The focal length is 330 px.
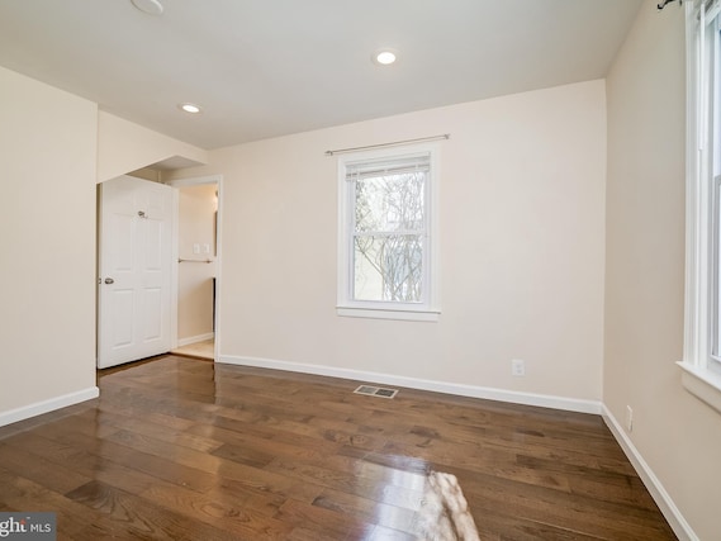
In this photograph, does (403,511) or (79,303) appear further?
(79,303)

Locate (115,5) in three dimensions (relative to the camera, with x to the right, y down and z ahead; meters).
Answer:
(-1.30, -1.42, 1.82)

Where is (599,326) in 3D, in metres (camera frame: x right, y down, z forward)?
(1.82, 0.42, 2.42)

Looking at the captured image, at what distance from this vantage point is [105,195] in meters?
3.69

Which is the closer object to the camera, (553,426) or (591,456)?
(591,456)

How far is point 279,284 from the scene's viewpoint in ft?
12.0

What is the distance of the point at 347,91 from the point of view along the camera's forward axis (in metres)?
2.68

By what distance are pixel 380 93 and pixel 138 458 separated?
3017mm

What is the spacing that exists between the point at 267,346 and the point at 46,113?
8.91 ft

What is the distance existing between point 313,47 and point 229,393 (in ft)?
9.20

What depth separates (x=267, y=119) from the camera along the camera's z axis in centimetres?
321

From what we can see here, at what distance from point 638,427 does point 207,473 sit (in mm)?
2356

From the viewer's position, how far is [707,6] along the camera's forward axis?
1195mm

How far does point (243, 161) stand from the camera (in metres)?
3.85

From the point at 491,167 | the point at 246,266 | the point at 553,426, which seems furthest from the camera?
the point at 246,266

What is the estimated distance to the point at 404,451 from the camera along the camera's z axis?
1991 mm

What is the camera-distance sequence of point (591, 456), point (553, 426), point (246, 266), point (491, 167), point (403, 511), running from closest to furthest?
point (403, 511)
point (591, 456)
point (553, 426)
point (491, 167)
point (246, 266)

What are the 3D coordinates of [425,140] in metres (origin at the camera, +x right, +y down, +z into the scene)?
(0.59, -1.18, 2.95)

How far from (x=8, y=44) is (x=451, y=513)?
12.2ft

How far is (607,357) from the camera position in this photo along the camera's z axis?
2293mm

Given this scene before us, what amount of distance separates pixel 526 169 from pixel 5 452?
399cm

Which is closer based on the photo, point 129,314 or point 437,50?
point 437,50

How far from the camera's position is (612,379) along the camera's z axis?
2.18m
